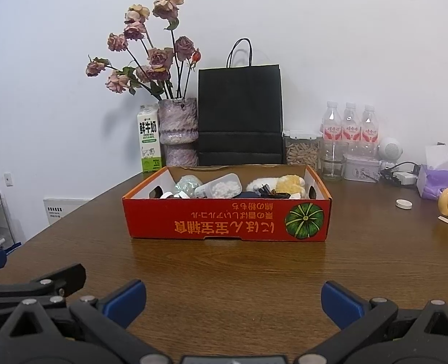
Which object has the greater depth, the white cap near (403,204) or point (126,146)? Answer in JSON.
=> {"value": "point (126,146)"}
closer to camera: point (410,114) or point (227,254)? Answer in JSON.
=> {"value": "point (227,254)"}
which one closer to camera, point (266,123) or point (288,209)? Answer in JSON.
=> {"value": "point (288,209)"}
what depth is point (280,224) at
(Unit: millimeters) No need to be exact. Answer in JSON.
=> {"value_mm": 397}
Quick one: depth of point (164,119) in millimeters? No need to be exact. Answer in JSON.
=> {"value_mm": 851}
